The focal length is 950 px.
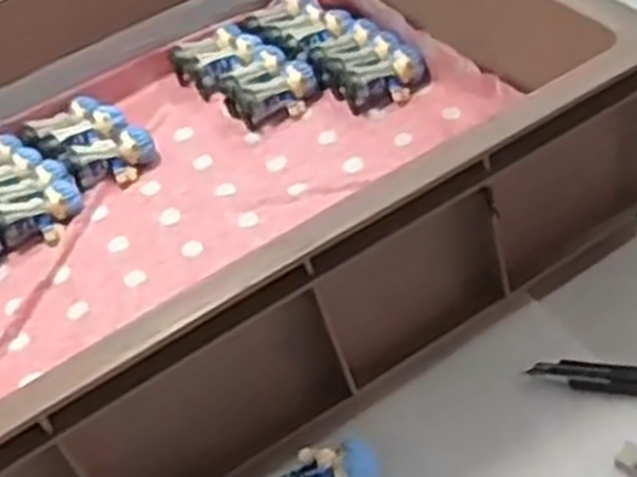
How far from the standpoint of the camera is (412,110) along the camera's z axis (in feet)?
2.232

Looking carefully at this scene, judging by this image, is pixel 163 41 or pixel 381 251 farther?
pixel 163 41

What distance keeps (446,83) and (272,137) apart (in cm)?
13.1

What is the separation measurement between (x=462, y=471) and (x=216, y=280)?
0.152m

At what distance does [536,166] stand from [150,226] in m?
0.290

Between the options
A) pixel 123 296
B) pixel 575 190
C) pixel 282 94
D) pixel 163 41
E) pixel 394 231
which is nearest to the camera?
pixel 394 231

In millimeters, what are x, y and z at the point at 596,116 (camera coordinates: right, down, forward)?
(143, -63, 488)

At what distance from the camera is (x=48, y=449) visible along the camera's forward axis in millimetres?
418

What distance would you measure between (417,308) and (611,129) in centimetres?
14.1

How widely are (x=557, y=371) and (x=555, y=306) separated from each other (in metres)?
0.049

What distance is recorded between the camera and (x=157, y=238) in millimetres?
649

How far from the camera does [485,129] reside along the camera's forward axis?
18.08 inches

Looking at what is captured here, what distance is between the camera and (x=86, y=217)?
0.673m

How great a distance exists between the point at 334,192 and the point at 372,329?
16.7 cm

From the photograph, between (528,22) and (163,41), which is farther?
(163,41)

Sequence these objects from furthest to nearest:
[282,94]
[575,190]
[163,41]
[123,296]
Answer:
[163,41] > [282,94] > [123,296] > [575,190]

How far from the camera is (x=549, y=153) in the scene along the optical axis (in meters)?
0.478

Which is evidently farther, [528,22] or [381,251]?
[528,22]

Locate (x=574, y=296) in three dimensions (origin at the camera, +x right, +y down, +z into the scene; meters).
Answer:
(0.144, 0.032, 0.528)

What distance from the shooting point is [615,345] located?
499mm

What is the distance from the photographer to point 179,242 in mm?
642

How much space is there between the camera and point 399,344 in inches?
19.80

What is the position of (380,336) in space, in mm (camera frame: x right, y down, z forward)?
(32, 51, 490)
